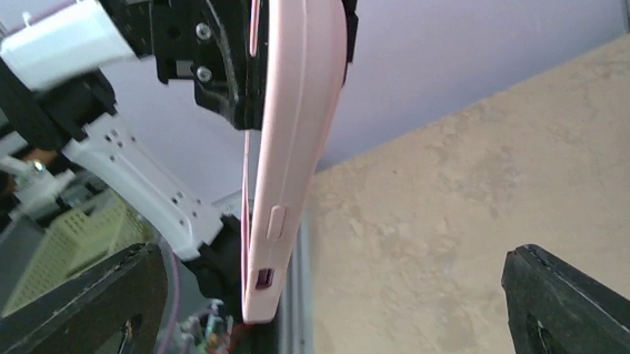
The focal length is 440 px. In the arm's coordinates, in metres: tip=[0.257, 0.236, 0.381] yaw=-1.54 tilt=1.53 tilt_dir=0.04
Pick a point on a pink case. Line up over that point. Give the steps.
Pink case: at (293, 74)
Going straight down, the gripper lands: below the picture
Gap right in the picture ≈ 0.011 m
Gap up in the picture ≈ 0.004 m
Picture right, in the arm's axes = (cos(yaw), sin(yaw)) = (cos(-1.54), sin(-1.54)) = (0.031, -1.000)
Picture up, in the arm's axes = (-sin(yaw), cos(yaw)) = (1.000, 0.031)
Move = gap right × picture right + gap up × picture up = 0.011 × (0.031, -1.000) + 0.004 × (1.000, 0.031) = (0.004, -0.011) m
New position = tip + move = (0.257, 0.236) + (0.004, -0.011) = (0.261, 0.225) m
Length of the move = √(0.004² + (-0.011)²) = 0.012 m
Lined up to begin with (within 0.02 m)? 0.012 < 0.02, so yes
